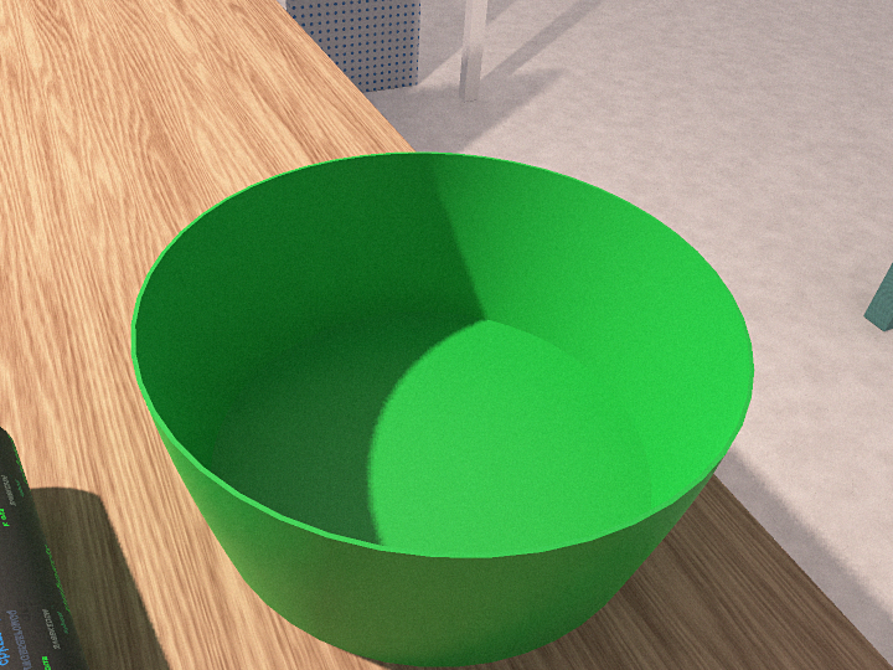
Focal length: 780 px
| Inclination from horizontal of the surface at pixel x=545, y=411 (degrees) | 0° |
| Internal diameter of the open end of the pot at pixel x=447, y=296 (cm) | 22.2 cm |
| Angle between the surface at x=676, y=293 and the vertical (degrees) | 7° |
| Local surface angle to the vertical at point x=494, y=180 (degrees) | 5° |
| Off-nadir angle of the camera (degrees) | 49° |
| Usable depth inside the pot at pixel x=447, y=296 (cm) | 8.8 cm |
